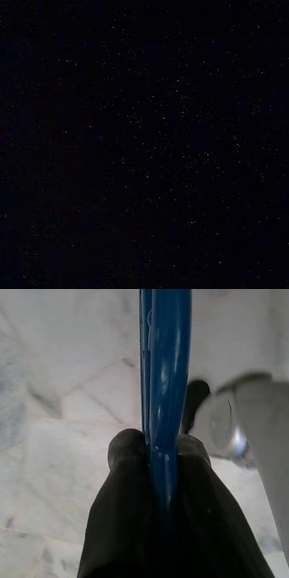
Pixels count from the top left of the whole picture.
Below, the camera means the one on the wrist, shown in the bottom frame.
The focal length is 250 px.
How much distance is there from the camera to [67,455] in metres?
0.67

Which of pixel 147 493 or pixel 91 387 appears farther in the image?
pixel 91 387

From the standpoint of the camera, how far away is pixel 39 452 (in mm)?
670

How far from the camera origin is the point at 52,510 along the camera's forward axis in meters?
0.72

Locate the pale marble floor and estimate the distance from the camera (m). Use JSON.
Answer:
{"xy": [26, 408], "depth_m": 0.638}

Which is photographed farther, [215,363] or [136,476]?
[215,363]

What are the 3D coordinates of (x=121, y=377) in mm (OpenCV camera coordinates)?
(-56, -139, 607)

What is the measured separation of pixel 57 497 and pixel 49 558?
228 millimetres

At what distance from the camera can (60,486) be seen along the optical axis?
69.5 cm

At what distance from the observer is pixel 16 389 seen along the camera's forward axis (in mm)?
625

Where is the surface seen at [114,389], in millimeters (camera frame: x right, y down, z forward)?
(-75, -111, 615)

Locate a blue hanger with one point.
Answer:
[167, 368]

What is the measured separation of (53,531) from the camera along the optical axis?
2.415 feet

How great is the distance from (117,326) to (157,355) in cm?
57.0

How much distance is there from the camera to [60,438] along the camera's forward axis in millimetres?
656

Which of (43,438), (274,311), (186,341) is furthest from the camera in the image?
(43,438)

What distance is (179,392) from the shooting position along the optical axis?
0.06m

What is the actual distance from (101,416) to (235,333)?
1.251 ft

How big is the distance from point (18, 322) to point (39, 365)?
0.366 ft
